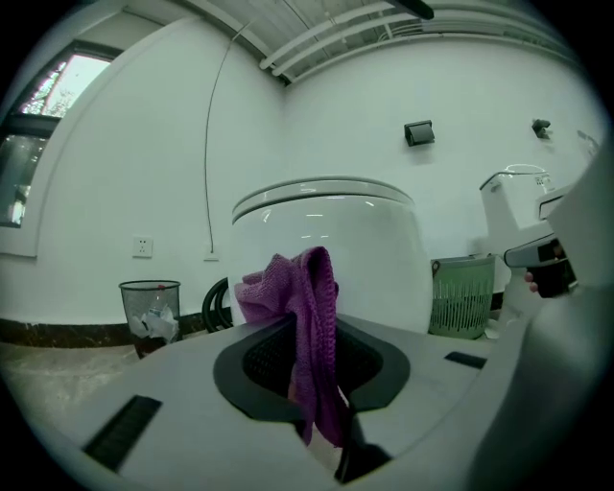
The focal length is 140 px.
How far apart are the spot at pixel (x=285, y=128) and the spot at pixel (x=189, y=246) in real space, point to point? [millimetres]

1491 millimetres

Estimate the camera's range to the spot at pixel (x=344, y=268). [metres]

0.126 metres

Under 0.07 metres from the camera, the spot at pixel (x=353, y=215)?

No

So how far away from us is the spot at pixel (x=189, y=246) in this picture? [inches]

23.5 inches

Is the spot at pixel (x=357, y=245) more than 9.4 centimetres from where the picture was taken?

Yes

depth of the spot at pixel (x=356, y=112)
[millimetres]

899 millimetres

